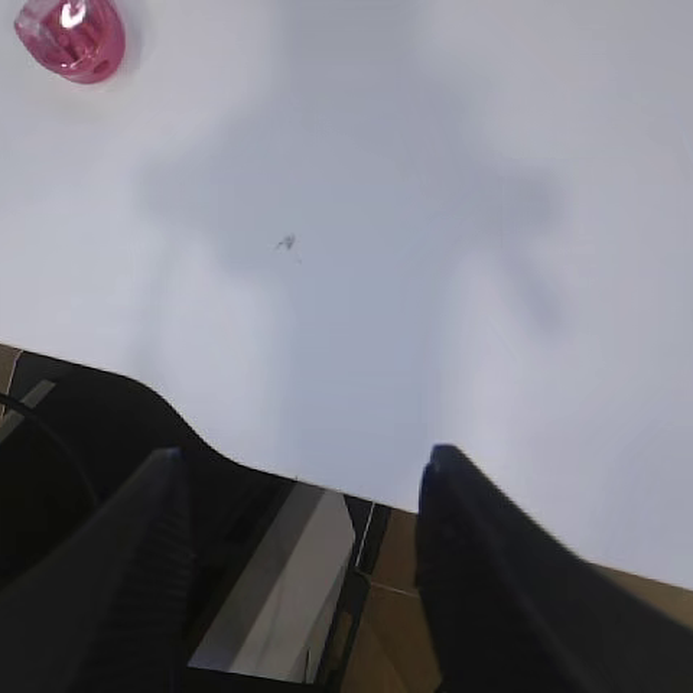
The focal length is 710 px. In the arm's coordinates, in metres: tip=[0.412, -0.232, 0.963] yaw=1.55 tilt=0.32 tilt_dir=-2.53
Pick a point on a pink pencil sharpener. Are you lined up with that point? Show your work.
Pink pencil sharpener: at (75, 36)
Where the gripper would land: (370, 310)
Error right in the picture ≈ -0.117 m
Error up in the picture ≈ 0.108 m
Picture right, in the arm's axes = (cos(yaw), sin(yaw)) = (cos(1.55), sin(1.55)) = (0.021, 1.000)
Picture up, in the arm's axes = (-sin(yaw), cos(yaw)) = (-1.000, 0.021)
Move = error right × picture right + error up × picture up = -0.117 × (0.021, 1.000) + 0.108 × (-1.000, 0.021) = (-0.110, -0.115) m
Goal = tip + move = (0.412, -0.232) + (-0.110, -0.115) = (0.302, -0.347) m
Distance to move = √((-0.110)² + (-0.115)²) = 0.159 m
Lined up (within 0.02 m)? 0.159 ≥ 0.02, so no
